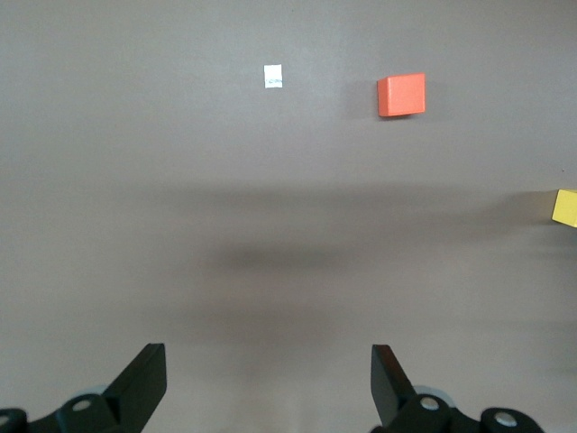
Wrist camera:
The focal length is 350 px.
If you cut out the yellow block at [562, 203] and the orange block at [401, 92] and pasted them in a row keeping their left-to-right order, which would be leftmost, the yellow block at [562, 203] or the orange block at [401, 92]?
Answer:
The orange block.
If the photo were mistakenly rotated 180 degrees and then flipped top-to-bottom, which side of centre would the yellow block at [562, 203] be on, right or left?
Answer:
Left.
